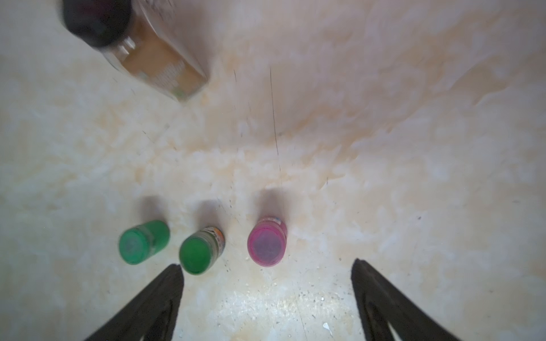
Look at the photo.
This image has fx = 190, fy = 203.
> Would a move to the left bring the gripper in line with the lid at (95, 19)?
yes
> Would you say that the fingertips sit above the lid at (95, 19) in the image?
no
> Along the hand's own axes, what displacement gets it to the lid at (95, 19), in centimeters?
left: 10 cm, up: 11 cm, forward: 8 cm
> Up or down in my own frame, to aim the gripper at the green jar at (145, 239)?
down
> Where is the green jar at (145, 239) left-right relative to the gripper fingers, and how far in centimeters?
left: 12 cm
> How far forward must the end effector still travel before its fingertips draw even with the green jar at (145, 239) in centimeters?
7 cm
